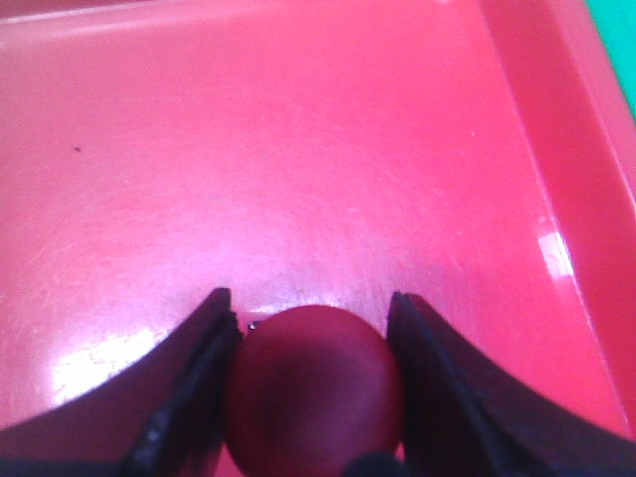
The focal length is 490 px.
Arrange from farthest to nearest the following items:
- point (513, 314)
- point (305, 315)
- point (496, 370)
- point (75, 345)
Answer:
1. point (513, 314)
2. point (75, 345)
3. point (305, 315)
4. point (496, 370)

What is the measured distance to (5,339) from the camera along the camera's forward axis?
0.519 ft

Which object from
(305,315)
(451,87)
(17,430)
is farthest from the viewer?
(451,87)

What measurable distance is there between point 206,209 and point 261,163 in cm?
2.7

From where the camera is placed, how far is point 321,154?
188mm

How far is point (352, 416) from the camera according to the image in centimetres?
9.6

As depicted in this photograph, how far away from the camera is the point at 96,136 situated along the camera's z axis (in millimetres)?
178

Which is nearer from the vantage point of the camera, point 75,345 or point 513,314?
point 75,345

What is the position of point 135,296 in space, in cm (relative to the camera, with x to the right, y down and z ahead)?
(-6.2, 2.7, 16.6)

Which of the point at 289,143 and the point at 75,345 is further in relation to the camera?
the point at 289,143

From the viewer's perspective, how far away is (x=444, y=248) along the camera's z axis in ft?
0.604

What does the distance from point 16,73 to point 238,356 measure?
144 mm

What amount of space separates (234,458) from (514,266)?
0.128 meters

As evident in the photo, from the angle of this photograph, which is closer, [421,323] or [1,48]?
[421,323]

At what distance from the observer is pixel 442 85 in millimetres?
201

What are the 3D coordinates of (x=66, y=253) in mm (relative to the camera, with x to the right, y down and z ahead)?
(-86, 13, 167)

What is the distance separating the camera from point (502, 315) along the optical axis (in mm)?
180

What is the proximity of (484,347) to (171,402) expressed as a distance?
132 mm

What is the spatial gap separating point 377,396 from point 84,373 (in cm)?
10.7

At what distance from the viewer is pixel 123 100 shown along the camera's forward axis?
183 millimetres

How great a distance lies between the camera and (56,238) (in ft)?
0.551

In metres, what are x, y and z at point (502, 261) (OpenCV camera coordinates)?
(0.069, 0.017, 0.185)

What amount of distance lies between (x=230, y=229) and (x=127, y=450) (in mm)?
117
